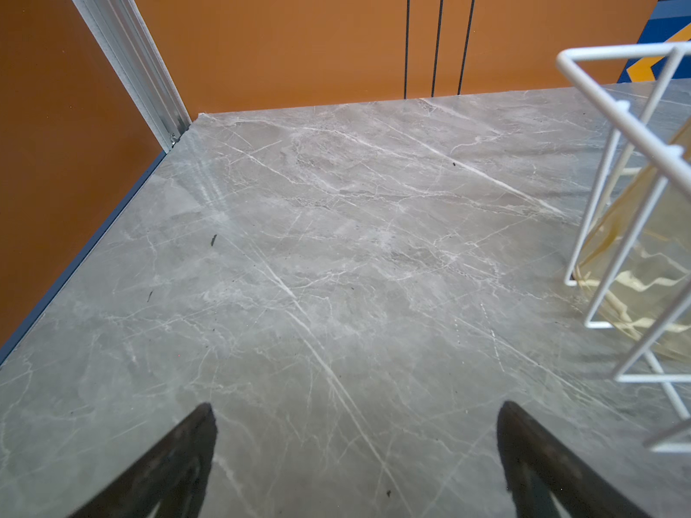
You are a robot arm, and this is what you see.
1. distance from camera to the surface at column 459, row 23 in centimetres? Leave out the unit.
33.5
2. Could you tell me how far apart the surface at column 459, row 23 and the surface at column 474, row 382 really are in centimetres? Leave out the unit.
37.6
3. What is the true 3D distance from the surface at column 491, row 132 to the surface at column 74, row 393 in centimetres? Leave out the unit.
39.4
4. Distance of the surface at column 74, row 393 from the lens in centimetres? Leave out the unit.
18.1
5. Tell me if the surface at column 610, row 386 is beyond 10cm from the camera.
Yes
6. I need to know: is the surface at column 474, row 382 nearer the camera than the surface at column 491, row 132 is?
Yes
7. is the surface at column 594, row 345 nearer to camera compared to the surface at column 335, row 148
Yes
